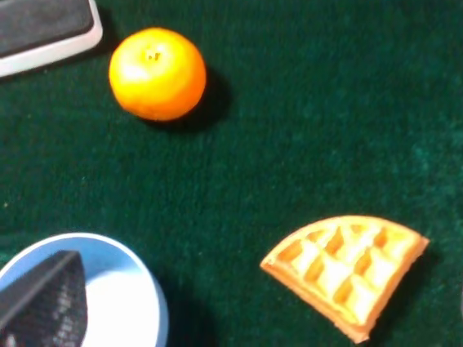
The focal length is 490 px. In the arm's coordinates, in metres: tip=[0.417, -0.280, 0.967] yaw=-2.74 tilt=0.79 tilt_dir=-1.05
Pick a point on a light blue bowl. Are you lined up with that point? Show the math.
Light blue bowl: at (99, 241)
Spot straight below the gripper: (307, 332)
Offset right in the image ≈ -0.132 m
Offset up in the image ≈ 0.055 m
Image right, in the arm's axes = (cos(yaw), sin(yaw)) = (cos(-2.74), sin(-2.74)) = (-0.920, -0.391)
Image up, in the arm's axes = (-sin(yaw), cos(yaw)) = (0.391, -0.920)
Move = offset right · image right + offset up · image up = -0.132 · (-0.920, -0.391) + 0.055 · (0.391, -0.920) = (0.143, 0.001) m
Target = tip + move = (0.417, -0.280) + (0.143, 0.001) = (0.560, -0.279) m
Length of the move = √(0.143² + 0.001²) = 0.143 m
Lined up (within 0.02 m)? 0.143 ≥ 0.02, so no
